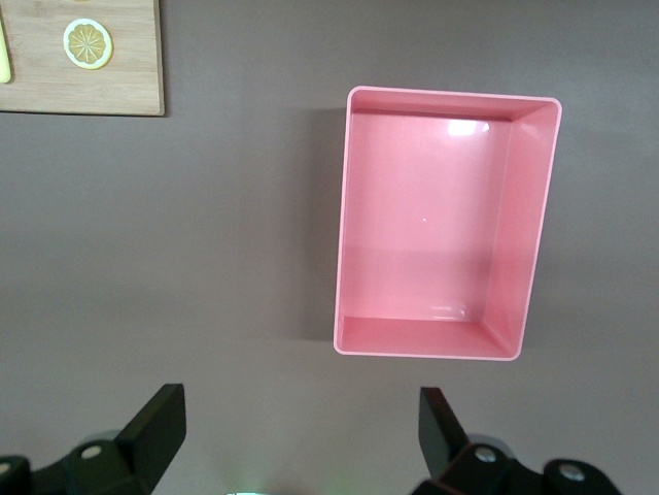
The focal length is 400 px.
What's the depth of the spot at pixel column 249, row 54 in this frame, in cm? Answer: Approximately 51.9 cm
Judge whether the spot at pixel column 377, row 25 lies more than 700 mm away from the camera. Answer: No
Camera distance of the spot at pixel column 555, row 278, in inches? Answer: Approximately 23.2 in
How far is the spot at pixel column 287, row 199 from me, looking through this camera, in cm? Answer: Approximately 56.2 cm
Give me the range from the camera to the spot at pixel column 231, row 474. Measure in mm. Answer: Approximately 663 mm
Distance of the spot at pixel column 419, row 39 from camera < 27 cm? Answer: No
